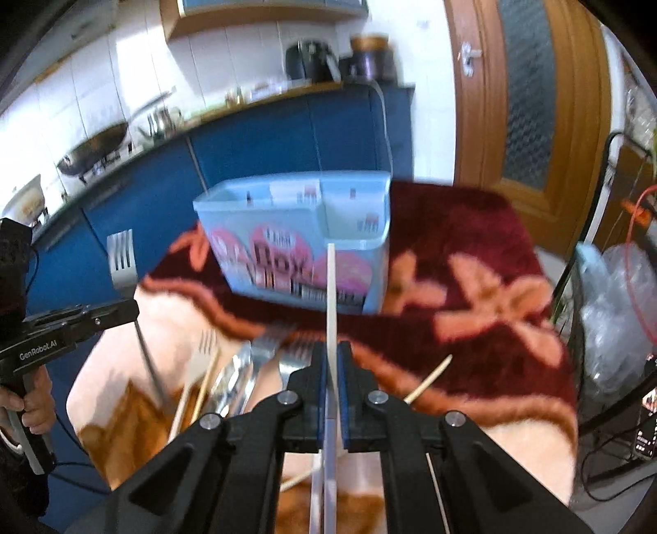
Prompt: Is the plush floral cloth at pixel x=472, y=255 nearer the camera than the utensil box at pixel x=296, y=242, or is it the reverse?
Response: the utensil box

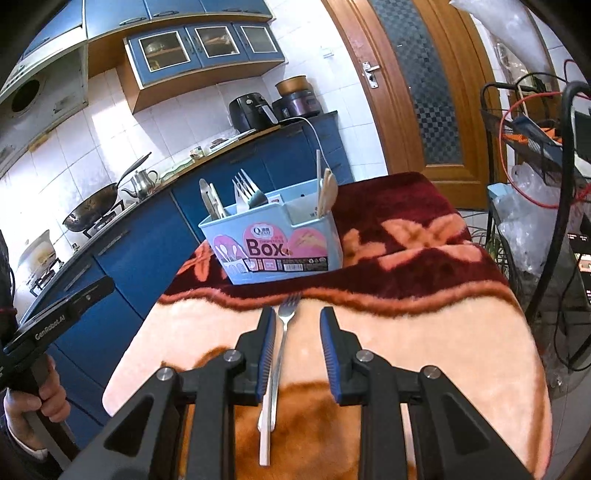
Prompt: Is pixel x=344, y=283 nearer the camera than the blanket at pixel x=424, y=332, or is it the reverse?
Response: the blanket at pixel x=424, y=332

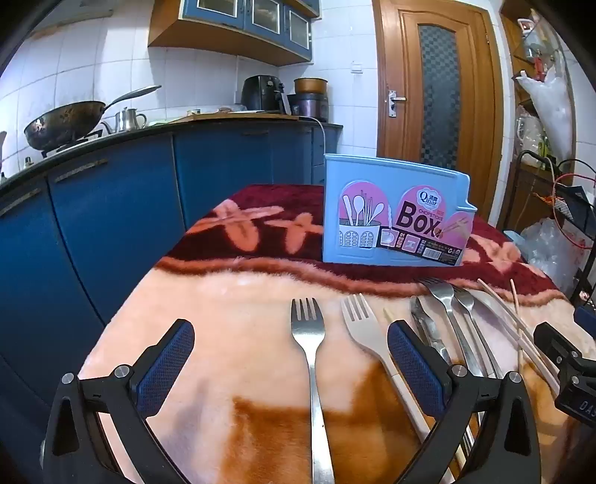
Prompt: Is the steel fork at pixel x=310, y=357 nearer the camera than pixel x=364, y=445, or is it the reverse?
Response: pixel x=364, y=445

